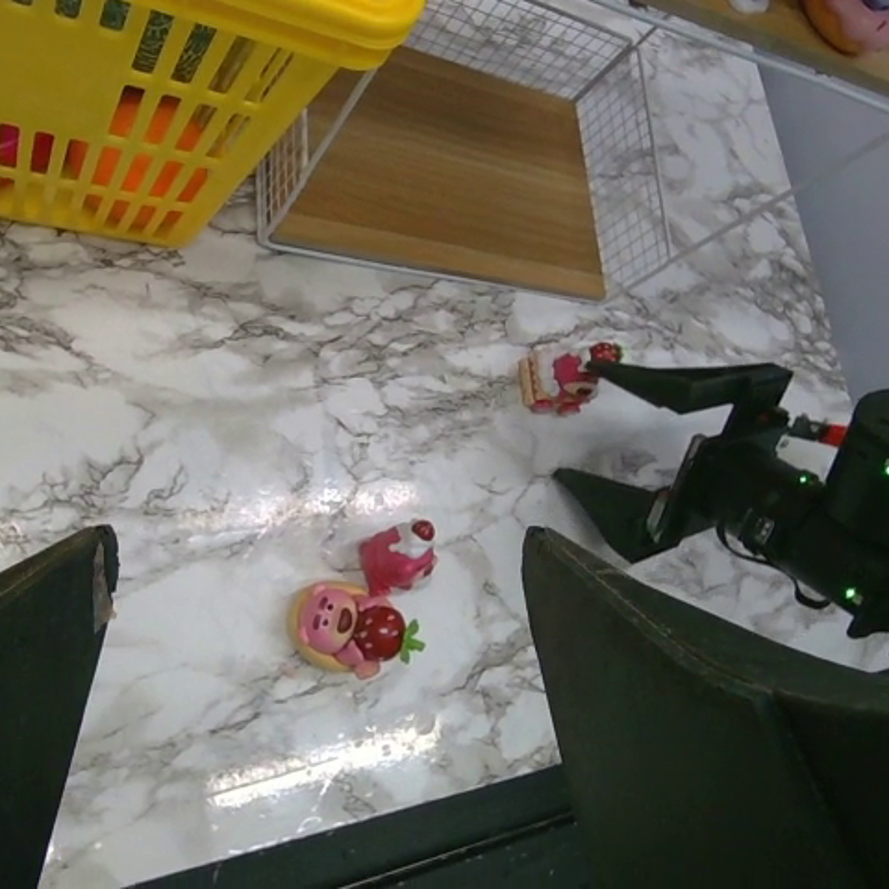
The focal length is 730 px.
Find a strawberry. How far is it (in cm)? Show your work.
Pixel: (382, 638)
Opposite edges: (354, 632), (414, 635)
Apparent size = sqrt((414 - 354)^2 + (635 - 632)^2) = 60 px
Actual size: about 3.3 cm
Depth = focal length * actual size / apparent size = 730 * 3.3 / 60 = 40.1 cm
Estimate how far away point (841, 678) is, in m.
0.073
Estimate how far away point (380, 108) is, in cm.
54.3
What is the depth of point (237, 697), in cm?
41.3
